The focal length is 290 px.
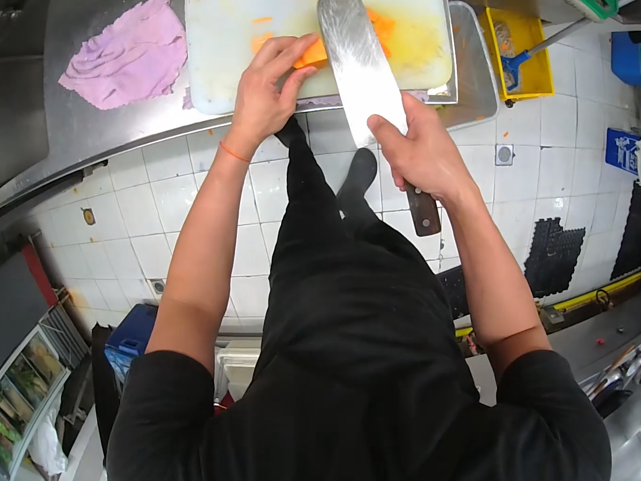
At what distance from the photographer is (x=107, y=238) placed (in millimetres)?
1528

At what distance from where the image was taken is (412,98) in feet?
0.905

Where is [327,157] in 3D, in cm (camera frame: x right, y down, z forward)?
(2.7, -35.9, 121.8)

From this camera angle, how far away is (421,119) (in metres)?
0.268

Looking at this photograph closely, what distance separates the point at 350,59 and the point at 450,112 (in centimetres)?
83.0

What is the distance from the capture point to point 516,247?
1.388 metres

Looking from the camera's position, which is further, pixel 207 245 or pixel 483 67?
pixel 483 67

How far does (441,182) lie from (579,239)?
1975 millimetres

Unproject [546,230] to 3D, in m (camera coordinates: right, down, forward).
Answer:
(1.344, -0.041, 1.329)

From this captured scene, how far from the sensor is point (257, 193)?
1352 mm

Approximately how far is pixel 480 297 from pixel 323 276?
0.233 m

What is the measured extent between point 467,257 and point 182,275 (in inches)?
13.64

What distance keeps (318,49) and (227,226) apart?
0.251 meters

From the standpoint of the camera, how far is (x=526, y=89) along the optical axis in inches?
33.29

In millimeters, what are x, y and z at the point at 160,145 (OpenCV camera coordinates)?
(-813, -460, 1226)

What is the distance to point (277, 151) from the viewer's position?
49.43 inches

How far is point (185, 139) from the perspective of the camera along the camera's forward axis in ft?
3.928

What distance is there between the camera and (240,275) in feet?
5.235

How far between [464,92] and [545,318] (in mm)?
1473
